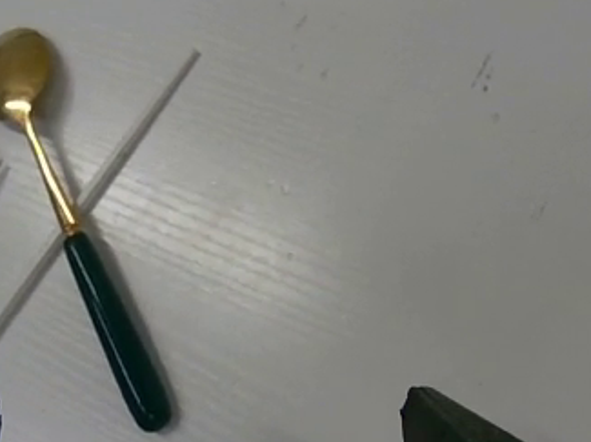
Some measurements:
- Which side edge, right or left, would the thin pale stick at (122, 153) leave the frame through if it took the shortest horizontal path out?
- Left.
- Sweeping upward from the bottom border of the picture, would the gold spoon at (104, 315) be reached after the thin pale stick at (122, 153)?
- No.
